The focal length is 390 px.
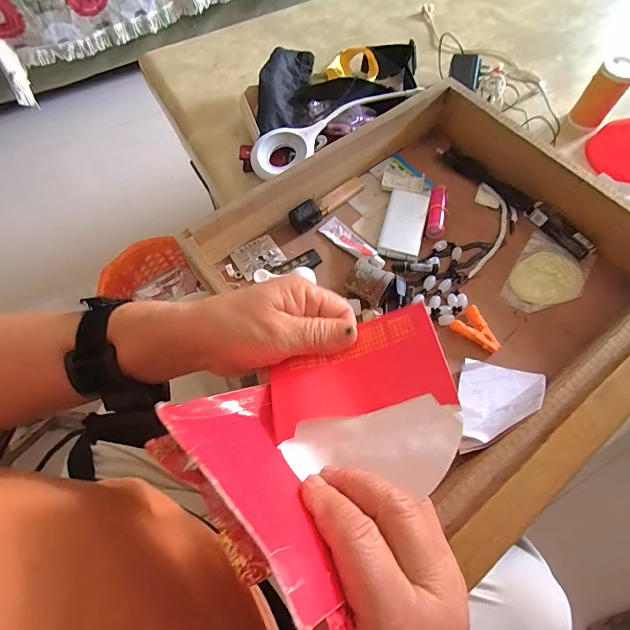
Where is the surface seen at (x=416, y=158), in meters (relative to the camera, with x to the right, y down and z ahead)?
(0.151, -0.234, 0.581)

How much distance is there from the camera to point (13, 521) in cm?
19.2

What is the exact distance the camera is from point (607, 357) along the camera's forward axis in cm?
36.0

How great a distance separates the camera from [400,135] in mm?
554

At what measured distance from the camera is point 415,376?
221mm

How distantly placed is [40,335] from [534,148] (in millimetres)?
570

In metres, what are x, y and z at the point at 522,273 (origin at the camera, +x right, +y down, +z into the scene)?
(0.258, -0.052, 0.482)

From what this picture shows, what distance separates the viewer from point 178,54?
71.8 cm

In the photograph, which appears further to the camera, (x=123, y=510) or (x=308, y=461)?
(x=123, y=510)

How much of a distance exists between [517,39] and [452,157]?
0.399 meters

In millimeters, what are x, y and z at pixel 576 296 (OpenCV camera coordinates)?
(315, -22, 470)

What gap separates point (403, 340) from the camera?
23.5cm

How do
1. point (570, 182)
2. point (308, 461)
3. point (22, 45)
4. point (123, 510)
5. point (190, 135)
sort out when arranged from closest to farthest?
point (308, 461), point (123, 510), point (570, 182), point (190, 135), point (22, 45)

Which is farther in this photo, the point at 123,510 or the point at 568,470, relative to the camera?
the point at 568,470

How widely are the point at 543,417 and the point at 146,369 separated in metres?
0.324

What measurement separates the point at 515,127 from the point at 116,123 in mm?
1619

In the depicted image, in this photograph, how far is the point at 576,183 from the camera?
0.479m

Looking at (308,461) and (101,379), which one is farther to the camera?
(101,379)

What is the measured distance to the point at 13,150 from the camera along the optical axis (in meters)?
1.492

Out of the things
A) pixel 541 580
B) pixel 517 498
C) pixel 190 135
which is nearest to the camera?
pixel 517 498

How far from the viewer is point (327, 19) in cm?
76.5

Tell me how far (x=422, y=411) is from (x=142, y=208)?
6.236 feet

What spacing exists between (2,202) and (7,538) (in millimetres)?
1903
